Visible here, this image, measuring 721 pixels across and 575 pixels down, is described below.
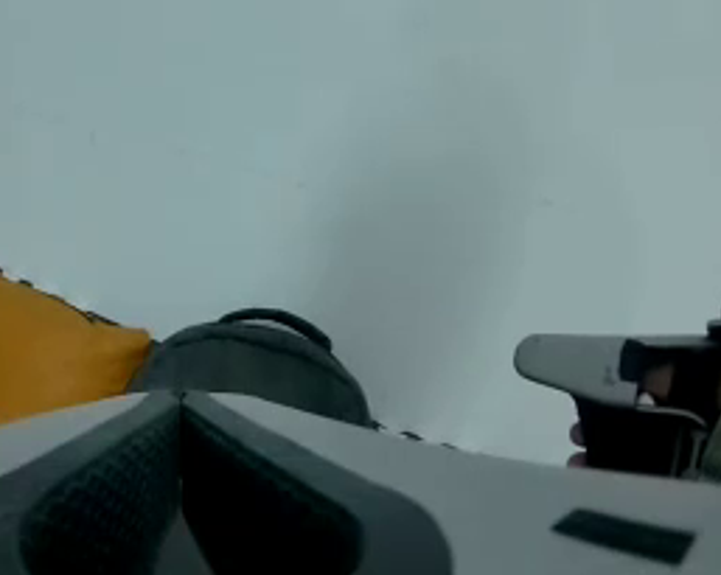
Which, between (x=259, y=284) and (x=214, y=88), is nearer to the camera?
(x=214, y=88)

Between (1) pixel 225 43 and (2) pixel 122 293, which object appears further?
(2) pixel 122 293

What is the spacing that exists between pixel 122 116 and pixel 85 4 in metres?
0.202

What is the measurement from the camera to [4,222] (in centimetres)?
52.5

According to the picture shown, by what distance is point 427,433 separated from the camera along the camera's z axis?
0.677 meters

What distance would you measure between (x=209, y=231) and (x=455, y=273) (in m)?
0.342

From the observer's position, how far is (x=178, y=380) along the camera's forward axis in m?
0.497

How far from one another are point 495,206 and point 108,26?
612mm

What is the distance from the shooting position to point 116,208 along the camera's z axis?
21.31 inches

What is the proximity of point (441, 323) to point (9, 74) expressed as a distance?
2.554 feet

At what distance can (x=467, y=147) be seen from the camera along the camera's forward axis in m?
0.572

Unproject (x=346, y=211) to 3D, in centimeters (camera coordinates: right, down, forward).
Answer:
(-1.6, -9.9, 57.8)

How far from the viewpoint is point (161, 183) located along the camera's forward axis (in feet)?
1.769

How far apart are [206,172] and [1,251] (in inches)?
15.71

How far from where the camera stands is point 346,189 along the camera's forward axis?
57.0 centimetres

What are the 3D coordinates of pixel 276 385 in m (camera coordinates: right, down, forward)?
(-0.097, 0.122, 0.531)

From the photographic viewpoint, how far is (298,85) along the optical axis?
52.6cm

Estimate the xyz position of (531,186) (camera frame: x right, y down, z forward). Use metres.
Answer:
(0.234, -0.124, 0.596)

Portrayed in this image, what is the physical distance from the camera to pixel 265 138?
1.772ft

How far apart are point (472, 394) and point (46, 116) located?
77.2 cm
